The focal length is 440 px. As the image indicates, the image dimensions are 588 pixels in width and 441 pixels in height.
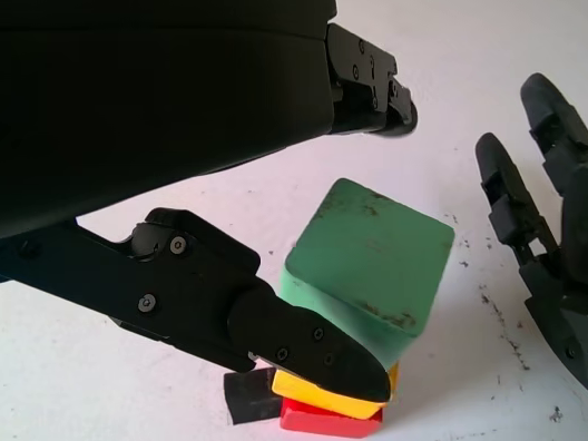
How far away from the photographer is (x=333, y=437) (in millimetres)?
249

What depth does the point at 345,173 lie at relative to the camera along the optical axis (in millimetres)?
345

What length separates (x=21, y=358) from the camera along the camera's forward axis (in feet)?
0.833

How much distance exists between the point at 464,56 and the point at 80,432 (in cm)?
43.9

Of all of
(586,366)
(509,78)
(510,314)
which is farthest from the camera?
(509,78)

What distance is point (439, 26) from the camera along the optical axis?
0.444 metres

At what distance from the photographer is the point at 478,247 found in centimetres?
31.9

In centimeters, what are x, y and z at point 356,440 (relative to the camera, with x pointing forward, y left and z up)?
(24.9, -3.6, -12.7)

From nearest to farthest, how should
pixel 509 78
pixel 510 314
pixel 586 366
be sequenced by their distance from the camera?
1. pixel 586 366
2. pixel 510 314
3. pixel 509 78

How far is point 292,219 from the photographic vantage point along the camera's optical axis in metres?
0.320

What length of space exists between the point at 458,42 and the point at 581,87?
0.411 ft

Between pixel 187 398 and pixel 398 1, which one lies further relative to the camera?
pixel 398 1

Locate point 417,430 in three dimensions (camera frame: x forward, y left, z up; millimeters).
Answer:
(254, -72, -124)

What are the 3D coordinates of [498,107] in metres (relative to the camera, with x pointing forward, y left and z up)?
(0.394, -0.185, 0.102)

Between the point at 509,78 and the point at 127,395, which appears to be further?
the point at 509,78

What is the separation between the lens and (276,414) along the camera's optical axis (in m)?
0.252

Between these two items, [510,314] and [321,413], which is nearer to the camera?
[321,413]

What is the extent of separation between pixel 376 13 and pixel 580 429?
399 mm

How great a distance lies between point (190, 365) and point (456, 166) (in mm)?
252

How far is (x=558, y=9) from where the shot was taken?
18.75 inches

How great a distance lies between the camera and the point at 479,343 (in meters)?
0.283

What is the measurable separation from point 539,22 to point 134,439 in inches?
20.86

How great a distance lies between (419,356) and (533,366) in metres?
0.076
